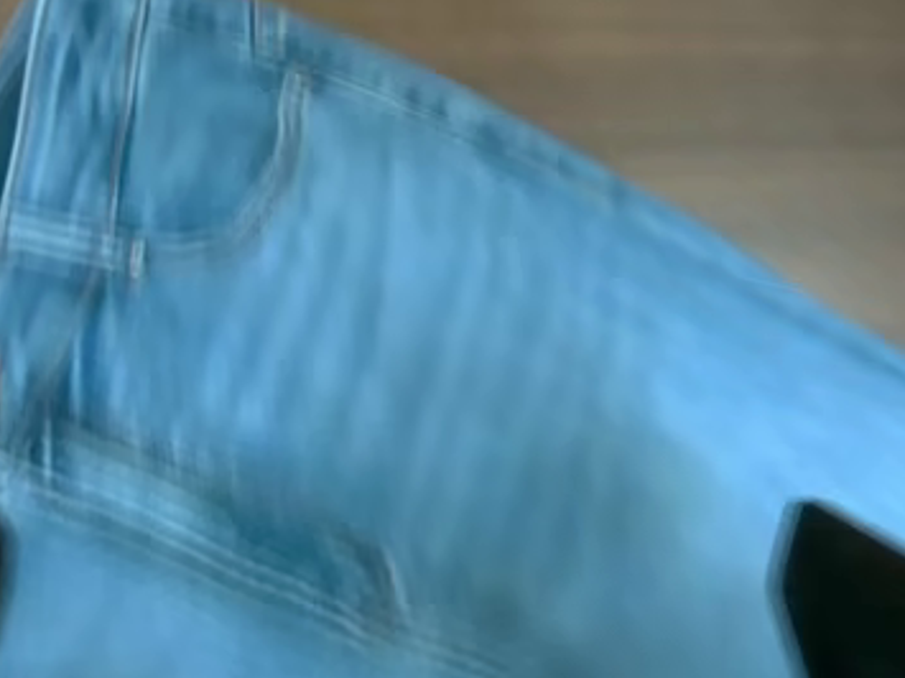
> Is the jeans at (386,414) left or right of the gripper, and by how much? Roughly is fine.
left by 4 mm
> the depth at the jeans at (386,414)? Roughly is fine.
329 mm
